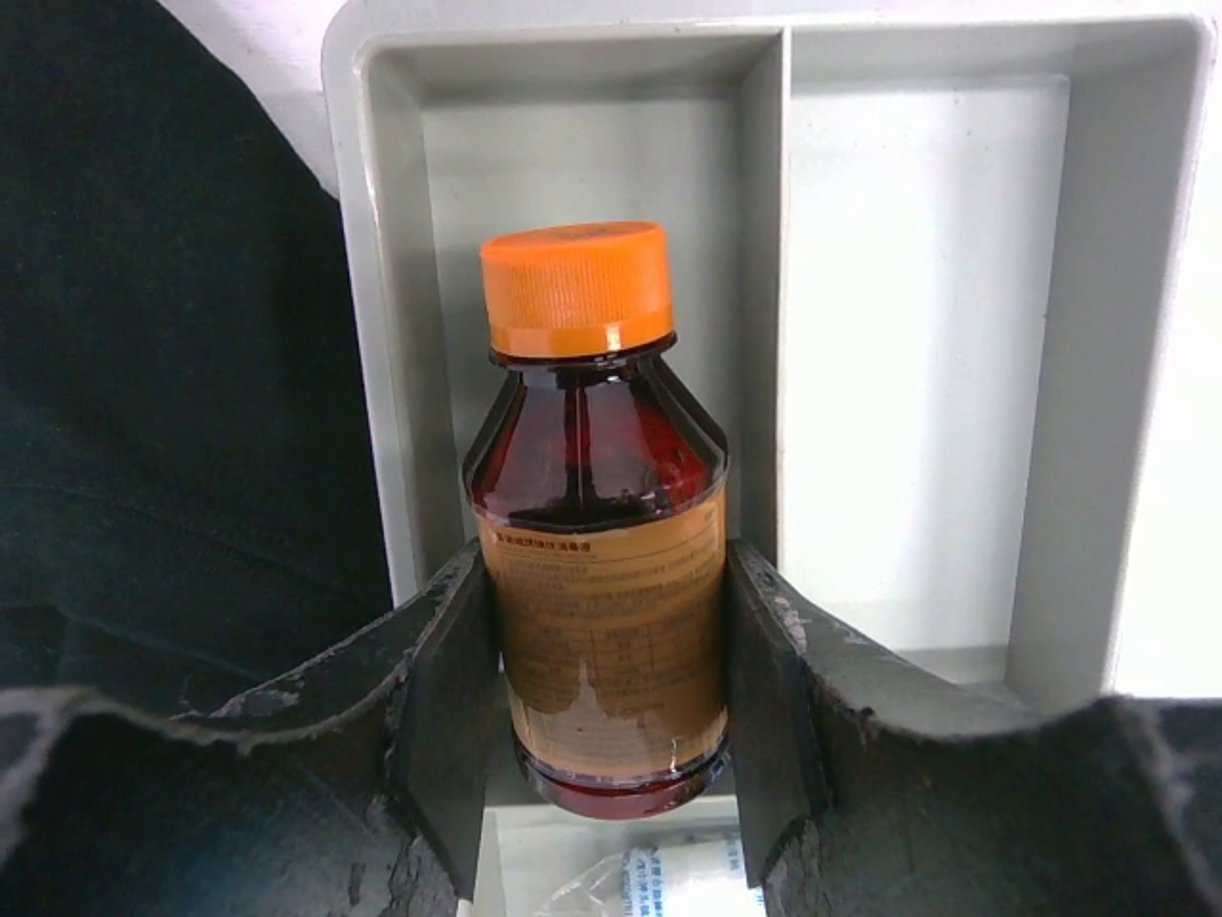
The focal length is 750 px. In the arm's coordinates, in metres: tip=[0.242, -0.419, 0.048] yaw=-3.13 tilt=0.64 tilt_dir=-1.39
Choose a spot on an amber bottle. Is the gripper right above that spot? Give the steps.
Amber bottle: pixel (602, 575)
Going straight down, the gripper lands at: (610, 553)
Gap right in the image ≈ 0.004 m
Gap up in the image ≈ 0.011 m, after correcting for the viewing angle (in raw pixels, the point is below the landing spot)
Image right, in the arm's axes = (cos(yaw), sin(yaw)) = (cos(-3.13), sin(-3.13)) = (-1.000, -0.012)
Image up, in the arm's axes = (-sin(yaw), cos(yaw)) = (0.012, -1.000)
Move = gap right * image right + gap up * image up = 0.004 * (-1.000, -0.012) + 0.011 * (0.012, -1.000) = (-0.004, -0.011) m
New position = tip + move = (0.242, -0.419) + (-0.004, -0.011) = (0.238, -0.430) m
Length of the move = sqrt((-0.004)^2 + (-0.011)^2) = 0.012 m
Lined up (within 0.02 m)? 0.012 < 0.02, so yes
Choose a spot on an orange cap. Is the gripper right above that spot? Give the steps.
Orange cap: pixel (575, 287)
Going straight down, the gripper lands at: (610, 553)
Gap right in the image ≈ 0.002 m
Gap up in the image ≈ 0.052 m
Image right, in the arm's axes = (cos(yaw), sin(yaw)) = (cos(-3.13), sin(-3.13)) = (-1.000, -0.012)
Image up, in the arm's axes = (-sin(yaw), cos(yaw)) = (0.012, -1.000)
Move = gap right * image right + gap up * image up = 0.002 * (-1.000, -0.012) + 0.052 * (0.012, -1.000) = (-0.001, -0.052) m
New position = tip + move = (0.242, -0.419) + (-0.001, -0.052) = (0.241, -0.471) m
Length of the move = sqrt((-0.001)^2 + (-0.052)^2) = 0.052 m
Lined up (within 0.02 m)? 0.052 >= 0.02, so no
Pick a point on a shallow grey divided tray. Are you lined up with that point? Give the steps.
Shallow grey divided tray: pixel (367, 287)
Going straight down, the gripper lands at: (610, 553)
Gap right in the image ≈ -0.036 m
Gap up in the image ≈ 0.052 m
Image right, in the arm's axes = (cos(yaw), sin(yaw)) = (cos(-3.13), sin(-3.13)) = (-1.000, -0.012)
Image up, in the arm's axes = (-sin(yaw), cos(yaw)) = (0.012, -1.000)
Move = gap right * image right + gap up * image up = -0.036 * (-1.000, -0.012) + 0.052 * (0.012, -1.000) = (0.037, -0.052) m
New position = tip + move = (0.242, -0.419) + (0.037, -0.052) = (0.279, -0.471) m
Length of the move = sqrt(0.037^2 + (-0.052)^2) = 0.064 m
Lined up (within 0.02 m)? 0.064 >= 0.02, so no
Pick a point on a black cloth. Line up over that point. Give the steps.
Black cloth: pixel (174, 383)
Going straight down, the gripper lands at: (610, 553)
Gap right in the image ≈ -0.084 m
Gap up in the image ≈ 0.034 m
Image right, in the arm's axes = (cos(yaw), sin(yaw)) = (cos(-3.13), sin(-3.13)) = (-1.000, -0.012)
Image up, in the arm's axes = (-sin(yaw), cos(yaw)) = (0.012, -1.000)
Move = gap right * image right + gap up * image up = -0.084 * (-1.000, -0.012) + 0.034 * (0.012, -1.000) = (0.084, -0.033) m
New position = tip + move = (0.242, -0.419) + (0.084, -0.033) = (0.326, -0.452) m
Length of the move = sqrt(0.084^2 + (-0.033)^2) = 0.090 m
Lined up before moving (within 0.02 m)? 0.090 >= 0.02, so no
